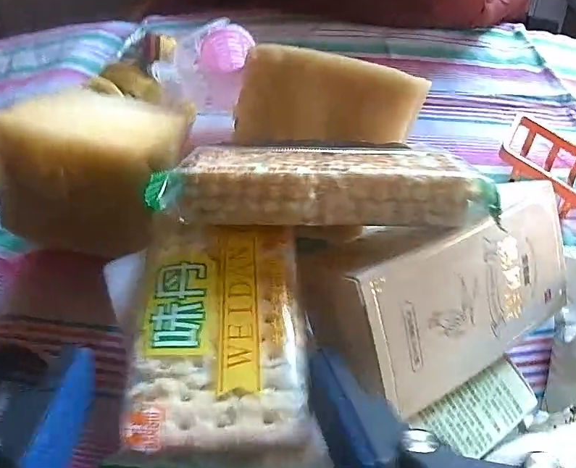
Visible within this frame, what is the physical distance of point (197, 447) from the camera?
3.87 inches

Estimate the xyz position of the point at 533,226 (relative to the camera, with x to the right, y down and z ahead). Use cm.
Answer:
(9.6, -0.2, 15.4)

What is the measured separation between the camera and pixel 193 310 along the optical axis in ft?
0.39

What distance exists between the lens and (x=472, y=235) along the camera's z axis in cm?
14.1

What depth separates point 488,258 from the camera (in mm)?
143

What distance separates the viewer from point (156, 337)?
0.11 m

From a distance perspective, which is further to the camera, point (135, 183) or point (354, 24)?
point (354, 24)

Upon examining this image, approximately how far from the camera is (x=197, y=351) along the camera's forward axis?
0.363ft

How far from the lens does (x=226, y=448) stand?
99mm

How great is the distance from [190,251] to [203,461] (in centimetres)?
6.0

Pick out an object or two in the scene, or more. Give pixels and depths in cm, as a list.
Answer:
- yellow-green label [217, 353]: 11.0 cm

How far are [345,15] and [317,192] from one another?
1.045 feet

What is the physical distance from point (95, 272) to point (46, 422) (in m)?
0.14

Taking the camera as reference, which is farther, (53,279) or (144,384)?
(53,279)

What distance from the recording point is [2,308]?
189 mm

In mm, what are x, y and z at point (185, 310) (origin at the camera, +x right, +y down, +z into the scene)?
(-27, 21, 117)

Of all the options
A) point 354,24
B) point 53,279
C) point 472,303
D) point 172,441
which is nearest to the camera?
point 172,441

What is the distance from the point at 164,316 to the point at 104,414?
0.289ft
